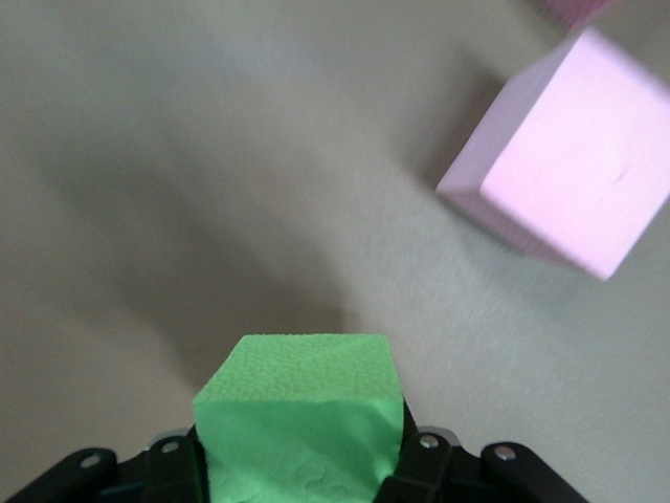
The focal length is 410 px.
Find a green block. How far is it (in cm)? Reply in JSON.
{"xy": [298, 414], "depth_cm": 11.0}
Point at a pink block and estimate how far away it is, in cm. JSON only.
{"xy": [561, 170], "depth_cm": 14.3}
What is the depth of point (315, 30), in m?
0.189
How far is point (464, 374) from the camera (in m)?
0.209
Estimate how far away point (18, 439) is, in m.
0.206
